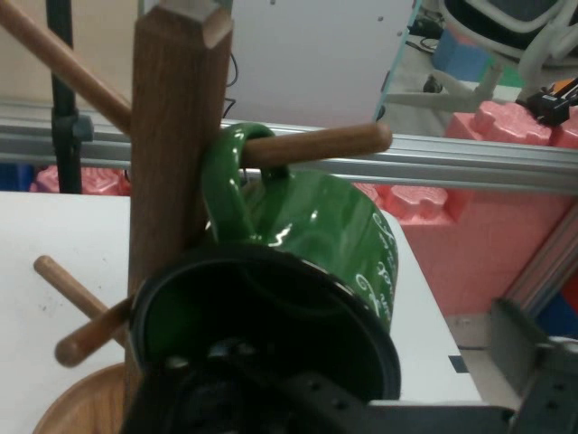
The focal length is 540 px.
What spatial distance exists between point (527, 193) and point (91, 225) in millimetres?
878

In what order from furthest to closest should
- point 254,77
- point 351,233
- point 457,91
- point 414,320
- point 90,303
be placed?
point 457,91 → point 254,77 → point 414,320 → point 90,303 → point 351,233

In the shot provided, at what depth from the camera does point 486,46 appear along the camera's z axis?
1.666 metres

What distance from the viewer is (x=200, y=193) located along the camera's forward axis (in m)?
0.180

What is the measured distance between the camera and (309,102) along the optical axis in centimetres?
103.6

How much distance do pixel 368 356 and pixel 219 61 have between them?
0.333 feet

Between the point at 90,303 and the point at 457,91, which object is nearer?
the point at 90,303

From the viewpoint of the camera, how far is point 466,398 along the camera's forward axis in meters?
0.475

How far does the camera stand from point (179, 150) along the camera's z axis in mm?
164

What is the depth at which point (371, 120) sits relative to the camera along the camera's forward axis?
1100 mm

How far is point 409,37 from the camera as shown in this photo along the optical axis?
9.488ft

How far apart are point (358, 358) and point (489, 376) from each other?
126.2 cm

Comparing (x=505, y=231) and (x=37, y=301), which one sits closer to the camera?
(x=37, y=301)

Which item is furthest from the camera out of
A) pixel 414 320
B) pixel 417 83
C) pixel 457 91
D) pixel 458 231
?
pixel 417 83

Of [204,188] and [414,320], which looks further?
[414,320]

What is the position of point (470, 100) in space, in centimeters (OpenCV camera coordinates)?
(64.5, -41.3, 196.5)

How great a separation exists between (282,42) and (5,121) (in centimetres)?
45.9

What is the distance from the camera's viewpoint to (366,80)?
1.031 meters

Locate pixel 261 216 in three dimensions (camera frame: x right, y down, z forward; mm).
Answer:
(-9, 0, 183)

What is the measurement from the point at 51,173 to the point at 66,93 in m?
0.398

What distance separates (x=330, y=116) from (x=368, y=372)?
3.031ft

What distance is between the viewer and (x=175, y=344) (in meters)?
0.200

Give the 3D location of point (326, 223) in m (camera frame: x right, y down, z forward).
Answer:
(0.013, 0.003, 0.186)
